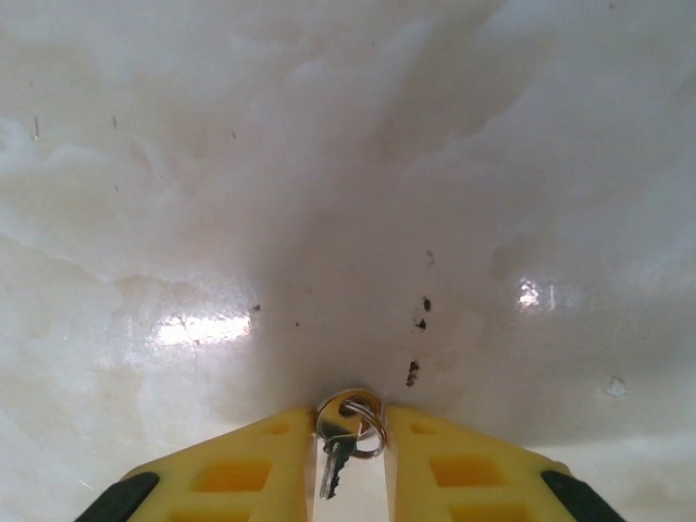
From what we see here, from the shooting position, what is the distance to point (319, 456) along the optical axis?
0.317ft

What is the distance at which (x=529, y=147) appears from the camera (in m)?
0.066

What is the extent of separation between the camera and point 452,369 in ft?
0.276

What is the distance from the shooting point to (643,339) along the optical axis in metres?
0.078

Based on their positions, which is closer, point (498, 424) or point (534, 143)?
point (534, 143)

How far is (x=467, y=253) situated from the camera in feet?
0.243

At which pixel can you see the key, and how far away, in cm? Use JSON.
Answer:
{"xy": [335, 459], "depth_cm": 9.2}

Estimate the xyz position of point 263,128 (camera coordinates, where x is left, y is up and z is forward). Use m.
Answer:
(0.014, 0.022, 0.068)

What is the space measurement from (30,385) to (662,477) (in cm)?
14.1

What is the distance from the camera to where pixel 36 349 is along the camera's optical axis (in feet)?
0.303

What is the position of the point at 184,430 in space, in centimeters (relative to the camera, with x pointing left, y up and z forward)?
(3.8, -3.8, 9.8)

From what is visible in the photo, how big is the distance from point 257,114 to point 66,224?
0.140ft

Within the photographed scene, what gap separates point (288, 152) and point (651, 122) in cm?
5.5

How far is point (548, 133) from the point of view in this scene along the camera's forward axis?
65mm

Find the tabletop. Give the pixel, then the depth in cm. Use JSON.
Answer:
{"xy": [325, 163], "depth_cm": 7.0}

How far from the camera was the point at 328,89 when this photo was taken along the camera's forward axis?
6.5cm

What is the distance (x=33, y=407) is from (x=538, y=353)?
11.3 cm
